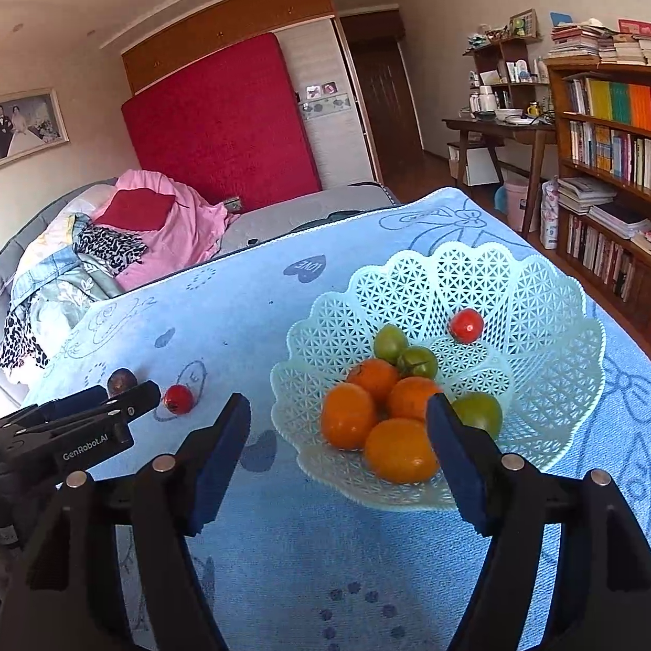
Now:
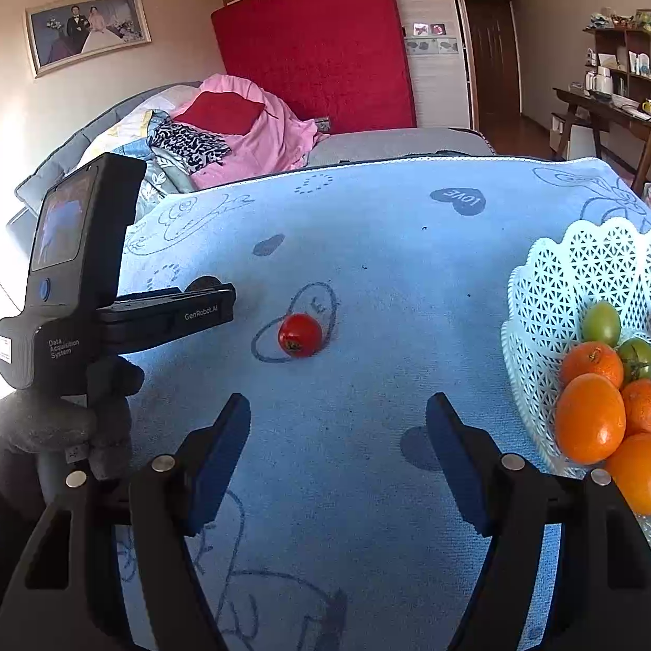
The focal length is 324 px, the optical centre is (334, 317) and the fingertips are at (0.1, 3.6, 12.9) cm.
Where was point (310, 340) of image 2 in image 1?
[184, 401]
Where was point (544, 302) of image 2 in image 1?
[334, 340]
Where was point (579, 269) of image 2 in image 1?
[370, 305]
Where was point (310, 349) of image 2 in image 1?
[186, 407]
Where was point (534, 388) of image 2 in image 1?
[317, 403]
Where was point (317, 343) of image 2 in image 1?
[190, 403]
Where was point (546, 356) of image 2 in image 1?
[338, 379]
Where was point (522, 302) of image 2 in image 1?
[306, 346]
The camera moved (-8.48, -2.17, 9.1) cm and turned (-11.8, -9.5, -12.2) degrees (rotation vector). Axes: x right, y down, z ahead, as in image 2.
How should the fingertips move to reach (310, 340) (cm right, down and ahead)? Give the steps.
In image 1: (184, 401)
Lens distortion: too large to triangulate
Depth by eye ≈ 20.5 cm
Right of the camera = (x - centre x) · depth / focal length = (310 - 334) · 20.5 / 324 = -1.5 cm
Down from the camera = (y - centre y) · depth / focal length = (340 - 317) · 20.5 / 324 = 1.5 cm
From the fingertips = (right, down, depth) - fingertips = (-1.5, 1.5, 20.5) - (0.1, 3.6, 12.9) = (-1.6, -2.1, 7.6) cm
If I closed now, would that point be between the fingertips? no
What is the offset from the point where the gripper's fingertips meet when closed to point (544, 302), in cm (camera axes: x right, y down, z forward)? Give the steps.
In image 1: (334, 340)
Lens distortion: too large to triangulate
Depth by eye ≈ 16.9 cm
Right of the camera ≈ 12.9 cm
Down from the camera ≈ -0.9 cm
From the fingertips = (right, down, depth) - fingertips = (12.9, -0.9, 16.9) - (0.1, 3.6, 12.9) = (12.8, -4.5, 4.0) cm
If I closed now, would that point be between the fingertips? no
